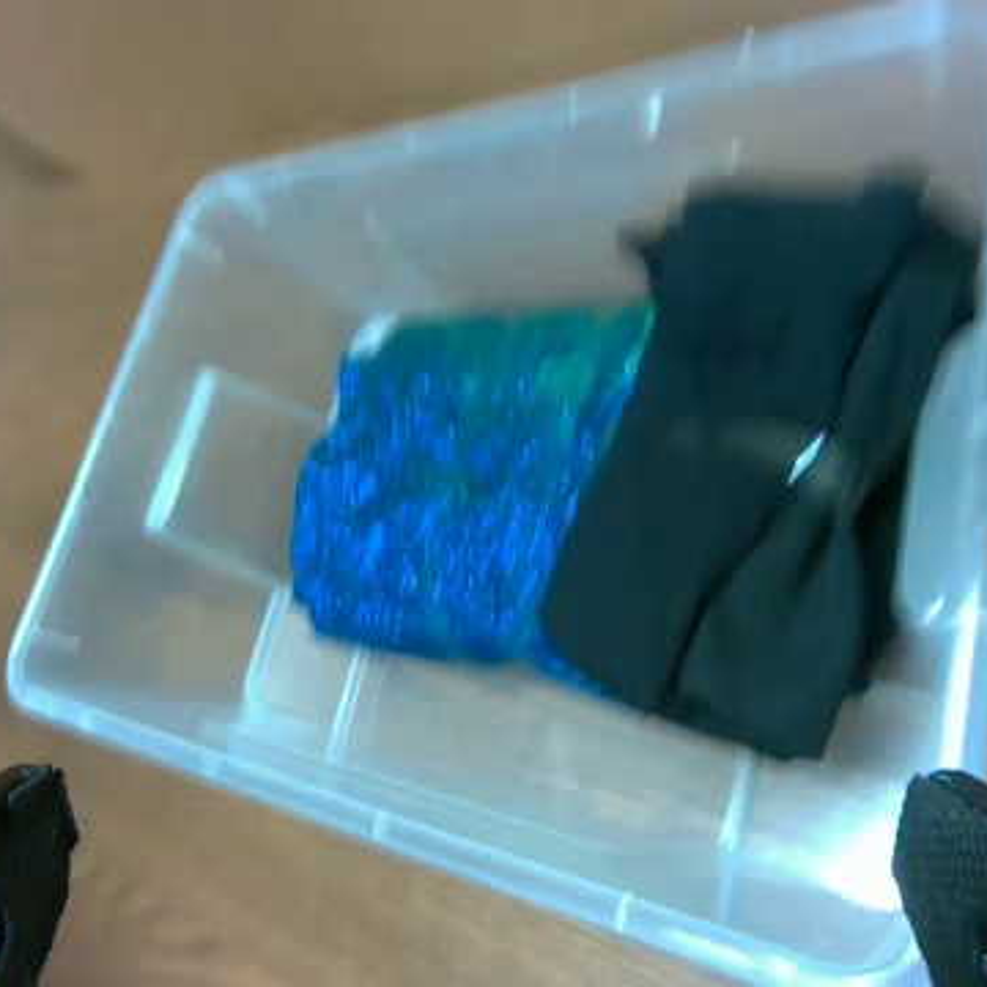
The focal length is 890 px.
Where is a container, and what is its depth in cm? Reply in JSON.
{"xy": [705, 848], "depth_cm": 33.9}
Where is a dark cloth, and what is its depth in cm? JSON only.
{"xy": [719, 593], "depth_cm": 27.7}
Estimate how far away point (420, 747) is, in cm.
42.6
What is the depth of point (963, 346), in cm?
25.4
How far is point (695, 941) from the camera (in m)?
0.210
